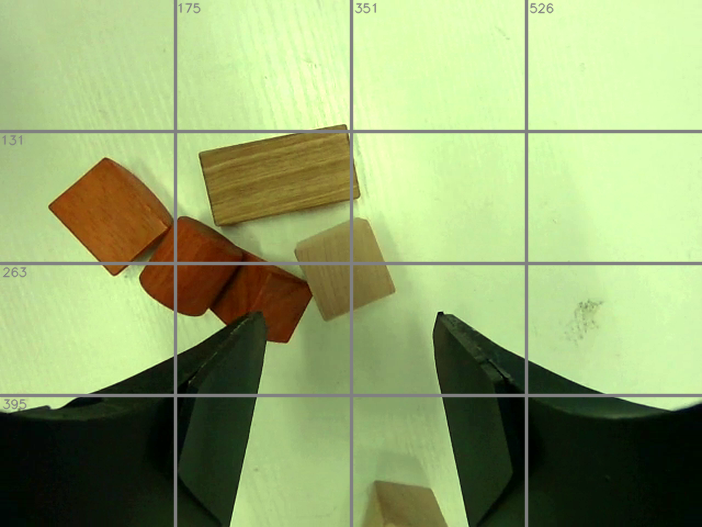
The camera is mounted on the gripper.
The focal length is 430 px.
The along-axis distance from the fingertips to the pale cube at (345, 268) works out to 22 millimetres.
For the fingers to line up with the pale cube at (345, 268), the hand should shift 1 millimetre to the left.
